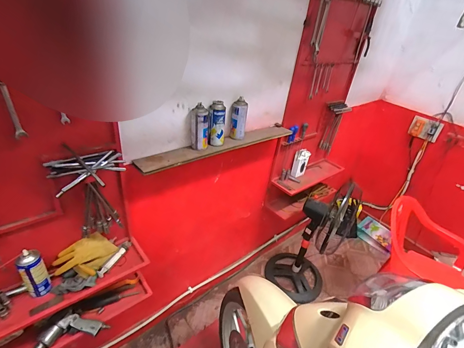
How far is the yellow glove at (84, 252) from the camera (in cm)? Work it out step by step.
Opposite edges: (97, 232), (57, 276)
Physical span: about 20.9 cm
Span in the image = sqrt((97 - 57)^2 + (276 - 232)^2) = 59 px
Focal length: about 270 px
Depth = focal length * physical span / span in the image = 270 * 20.9 / 59 = 95.6 cm
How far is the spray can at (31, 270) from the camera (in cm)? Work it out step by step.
Opposite edges: (23, 249), (43, 295)
Physical span: about 16.0 cm
Span in the image = sqrt((43 - 23)^2 + (295 - 249)^2) = 50 px
Depth = focal length * physical span / span in the image = 270 * 16.0 / 50 = 86.4 cm
